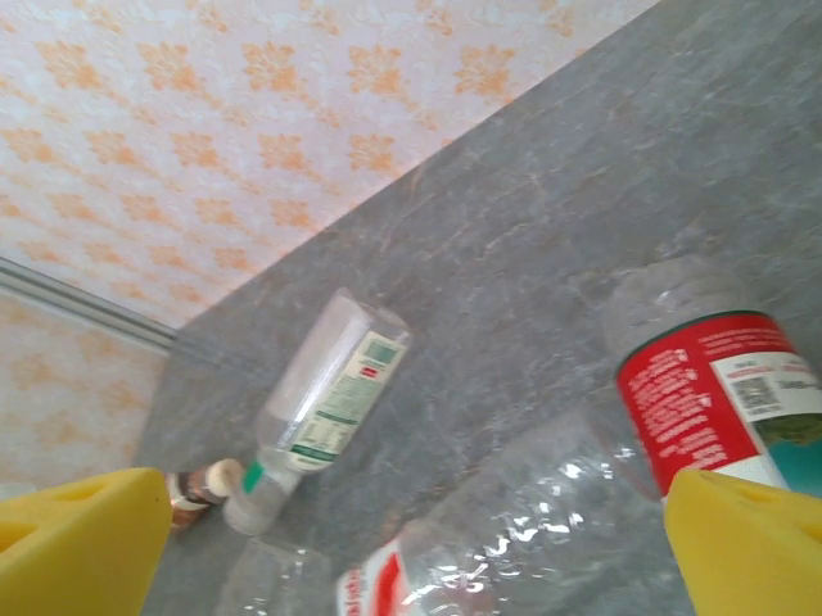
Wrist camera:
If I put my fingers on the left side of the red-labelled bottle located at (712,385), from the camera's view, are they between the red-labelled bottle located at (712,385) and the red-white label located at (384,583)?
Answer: Yes
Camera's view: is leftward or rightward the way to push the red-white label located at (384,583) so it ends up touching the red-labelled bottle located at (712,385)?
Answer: Rightward
